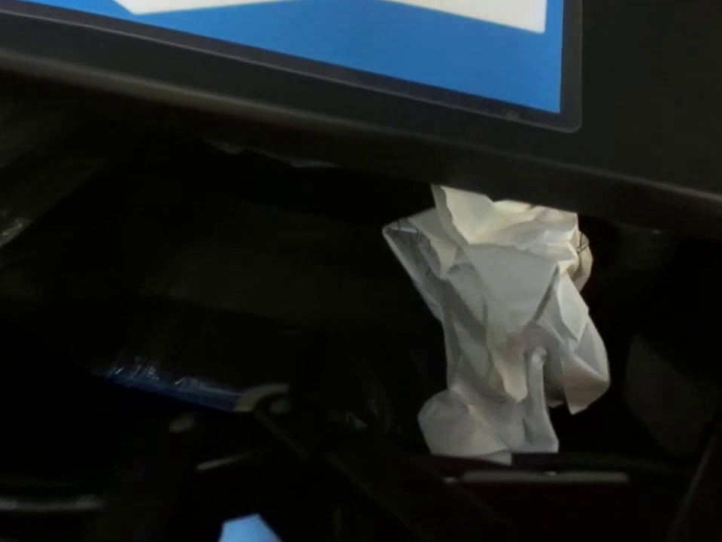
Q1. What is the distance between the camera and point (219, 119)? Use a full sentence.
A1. From the viewpoint of this photo, point (219, 119) is 0.174 meters away.

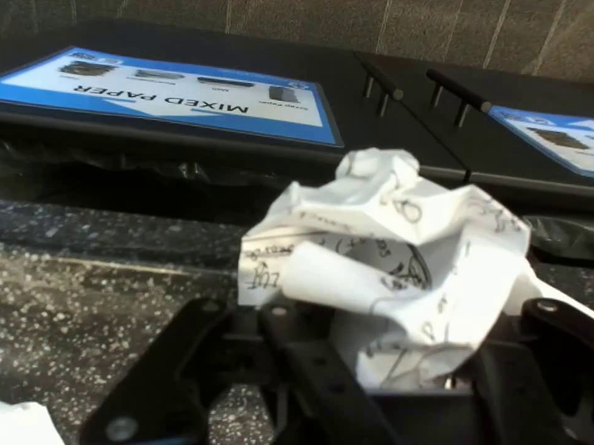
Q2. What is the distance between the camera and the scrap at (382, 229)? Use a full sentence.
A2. From the viewpoint of this photo, the scrap at (382, 229) is 0.123 meters away.

